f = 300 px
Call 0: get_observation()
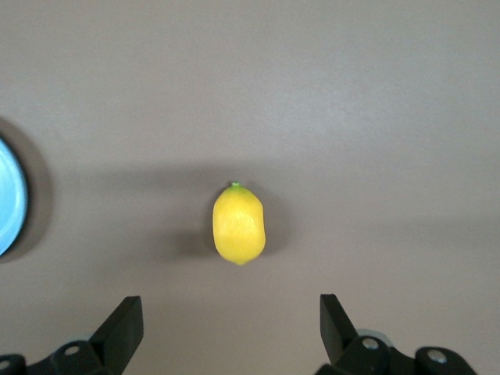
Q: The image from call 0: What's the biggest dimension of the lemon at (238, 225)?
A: Somewhere around 90 mm.
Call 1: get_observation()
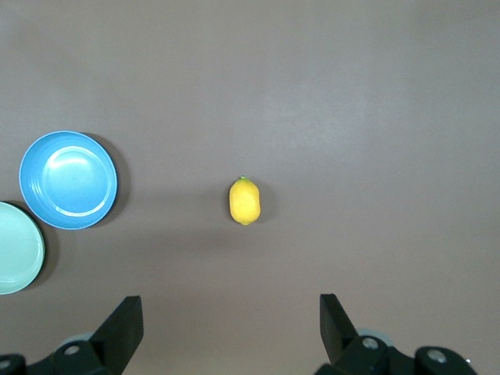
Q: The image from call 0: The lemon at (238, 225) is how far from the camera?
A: Depth: 305 mm.
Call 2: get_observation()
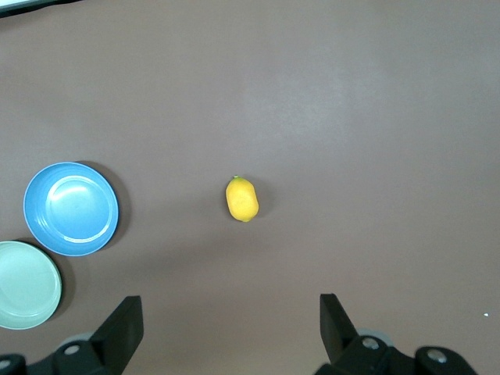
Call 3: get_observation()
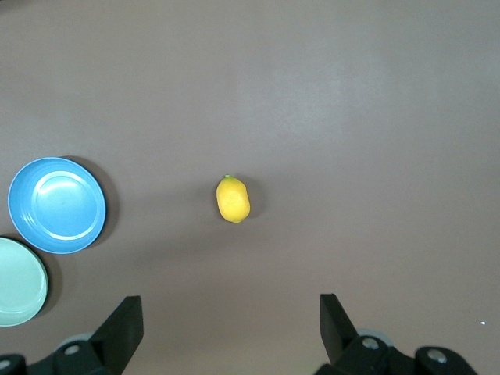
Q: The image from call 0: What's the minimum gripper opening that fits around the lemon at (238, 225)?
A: Somewhere near 54 mm.
